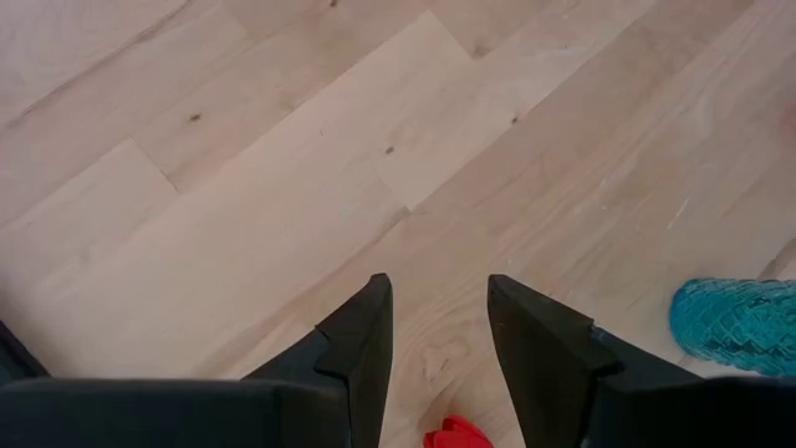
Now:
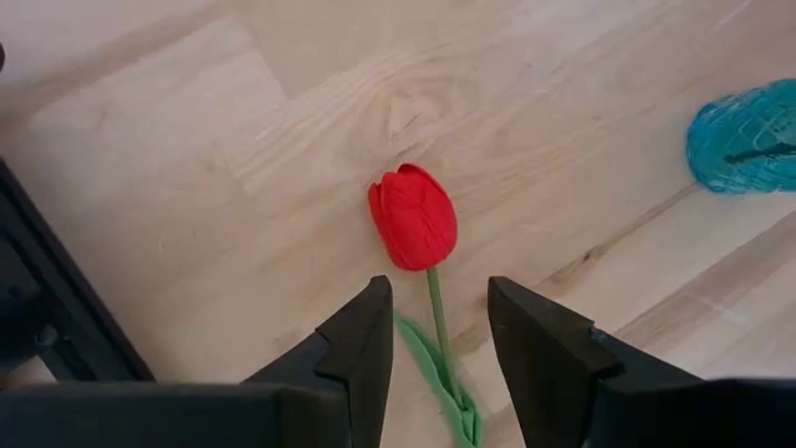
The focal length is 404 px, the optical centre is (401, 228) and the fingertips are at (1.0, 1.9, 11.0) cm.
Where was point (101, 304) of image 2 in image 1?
out of view
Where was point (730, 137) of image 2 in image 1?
[710, 323]
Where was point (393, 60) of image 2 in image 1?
[421, 320]
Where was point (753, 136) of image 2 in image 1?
[728, 328]
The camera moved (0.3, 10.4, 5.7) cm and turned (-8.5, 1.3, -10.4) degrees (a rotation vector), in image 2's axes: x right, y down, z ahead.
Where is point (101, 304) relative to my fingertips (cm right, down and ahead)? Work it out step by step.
In image 1: out of view, so can't triangulate
Depth ~ 18.3 cm
Right of the camera ~ -13.8 cm
Down from the camera ~ 3.5 cm
From the fingertips = (right, down, depth) - fingertips = (-13.8, 3.5, 18.3) - (1.0, 1.9, 11.0) = (-14.8, 1.6, 7.3) cm
Between the fingers? no
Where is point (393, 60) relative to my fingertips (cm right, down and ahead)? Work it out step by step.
In image 1: (421, 320)
Lens distortion: small
Corrected for the turn = (421, 320) rotated by (8.5, -1.3, 10.4) degrees = (400, 260)
Disparity in y = 260 - 60 = 200 px
Pixels from centre = 260 - 228 = 32 px
Depth = (focal length * move down - pixels from centre * move ahead) / disparity = (404 * 10.4 - 32 * 5.7) / 200 = (4201.6 - 182.4) / 200 = 4019.2 / 200 = 20.1 cm
Right of the camera = (x - centre x) * depth / focal length = (393 - 401) * 20.1 / 404 = -0.4 cm
Down from the camera = (y - centre y) * depth / focal length = (60 - 228) * 20.1 / 404 = -8.4 cm
From the fingertips = (right, down, depth) - fingertips = (-0.4, -8.4, 20.1) - (1.0, 1.9, 11.0) = (-1.4, -10.3, 9.1) cm
Between the fingers? no
